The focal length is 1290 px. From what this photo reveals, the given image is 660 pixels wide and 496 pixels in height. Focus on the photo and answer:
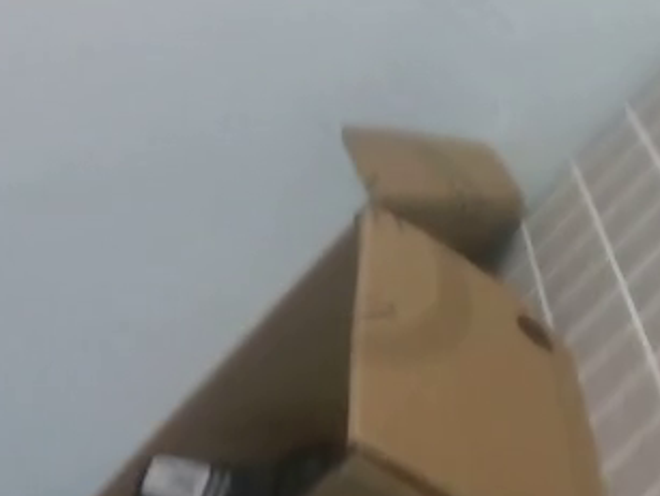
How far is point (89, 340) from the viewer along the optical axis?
2.799 feet

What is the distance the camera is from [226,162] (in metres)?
0.797

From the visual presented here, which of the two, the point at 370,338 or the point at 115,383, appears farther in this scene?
the point at 115,383

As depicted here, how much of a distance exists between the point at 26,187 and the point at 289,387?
25.1 centimetres

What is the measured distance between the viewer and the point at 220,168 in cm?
80.0

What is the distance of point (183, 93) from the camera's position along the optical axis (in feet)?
2.557

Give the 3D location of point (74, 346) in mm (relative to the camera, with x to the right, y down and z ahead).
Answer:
(-164, 64, 855)

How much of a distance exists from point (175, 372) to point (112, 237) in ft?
0.340

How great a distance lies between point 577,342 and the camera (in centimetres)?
62.5

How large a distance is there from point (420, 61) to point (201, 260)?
0.190 metres

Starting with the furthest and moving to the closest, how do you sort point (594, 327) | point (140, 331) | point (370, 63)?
1. point (140, 331)
2. point (370, 63)
3. point (594, 327)

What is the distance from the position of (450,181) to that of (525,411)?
195mm

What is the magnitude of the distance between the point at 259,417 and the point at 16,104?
260 millimetres

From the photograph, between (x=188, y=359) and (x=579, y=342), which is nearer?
(x=579, y=342)

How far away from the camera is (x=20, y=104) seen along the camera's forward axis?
785 millimetres

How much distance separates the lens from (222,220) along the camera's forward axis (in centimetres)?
81.4

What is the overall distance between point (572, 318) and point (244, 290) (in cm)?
26.1

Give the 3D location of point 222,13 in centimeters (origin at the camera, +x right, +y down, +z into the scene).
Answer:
(-6.2, -13.7, 75.9)

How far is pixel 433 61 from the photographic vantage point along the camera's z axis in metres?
0.767

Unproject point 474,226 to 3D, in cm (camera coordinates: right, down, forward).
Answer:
(8.1, -1.2, 72.4)

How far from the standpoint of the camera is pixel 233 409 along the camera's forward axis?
655mm

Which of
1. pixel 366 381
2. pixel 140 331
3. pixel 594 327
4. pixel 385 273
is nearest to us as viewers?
pixel 366 381

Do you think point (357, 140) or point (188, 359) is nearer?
point (357, 140)
